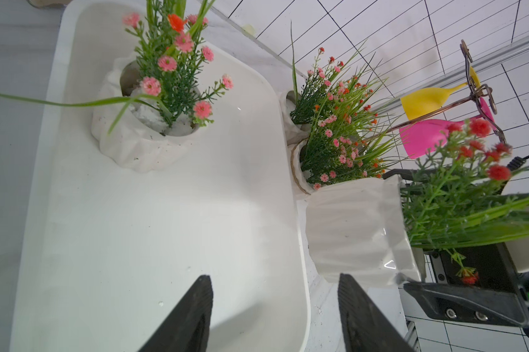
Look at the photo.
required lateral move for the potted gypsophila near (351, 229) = right
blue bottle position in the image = not found
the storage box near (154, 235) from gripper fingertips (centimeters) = 17.7
